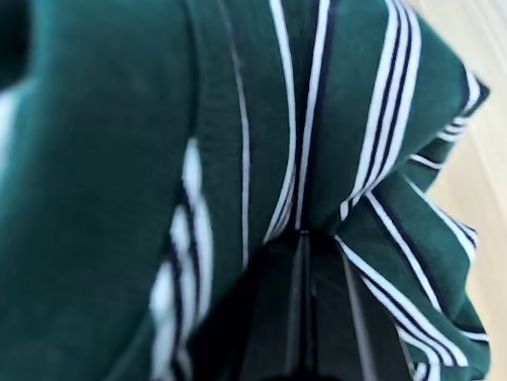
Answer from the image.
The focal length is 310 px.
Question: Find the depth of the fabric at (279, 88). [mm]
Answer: 71 millimeters

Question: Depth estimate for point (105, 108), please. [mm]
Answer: 55 millimeters

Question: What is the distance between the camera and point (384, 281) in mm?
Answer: 94 millimeters

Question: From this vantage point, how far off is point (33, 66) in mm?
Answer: 49 millimeters

